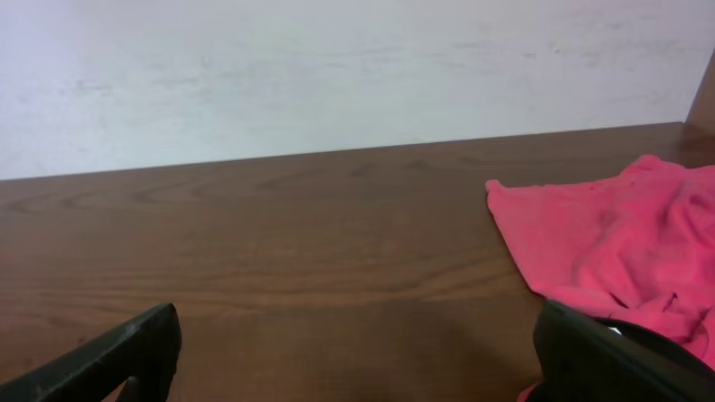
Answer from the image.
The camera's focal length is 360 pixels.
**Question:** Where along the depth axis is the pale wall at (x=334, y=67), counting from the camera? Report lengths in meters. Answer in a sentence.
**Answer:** That's 0.549 meters.

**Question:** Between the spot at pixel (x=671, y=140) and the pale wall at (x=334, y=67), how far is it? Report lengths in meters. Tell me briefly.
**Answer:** approx 0.527 meters

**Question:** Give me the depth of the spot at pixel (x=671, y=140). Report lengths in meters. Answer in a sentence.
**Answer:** Its depth is about 0.549 meters.

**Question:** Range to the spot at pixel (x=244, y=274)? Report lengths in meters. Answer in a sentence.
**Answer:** I'd say 0.370 meters.

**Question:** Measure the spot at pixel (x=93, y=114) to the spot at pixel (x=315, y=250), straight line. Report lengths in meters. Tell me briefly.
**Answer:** 0.467 meters or so.

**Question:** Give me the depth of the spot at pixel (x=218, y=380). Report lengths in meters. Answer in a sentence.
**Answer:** Its depth is about 0.270 meters.

